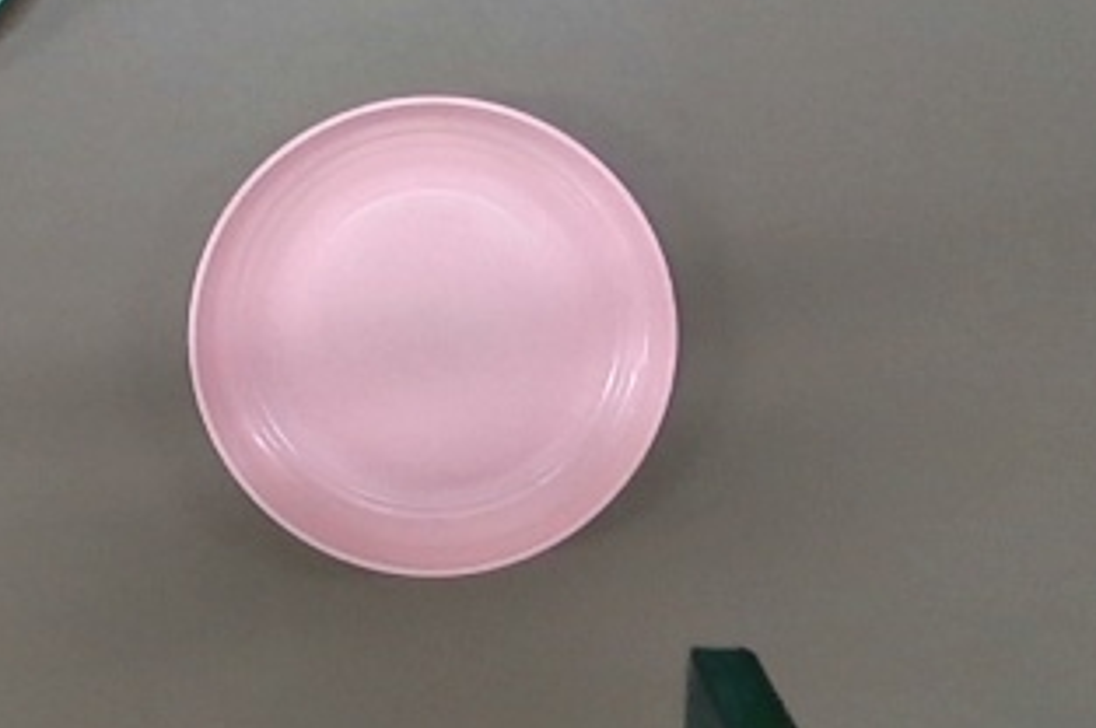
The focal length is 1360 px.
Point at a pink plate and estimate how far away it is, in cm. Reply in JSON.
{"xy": [428, 292], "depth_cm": 57.4}
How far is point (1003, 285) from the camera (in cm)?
57.0
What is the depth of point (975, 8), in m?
0.561
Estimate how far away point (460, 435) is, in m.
0.575
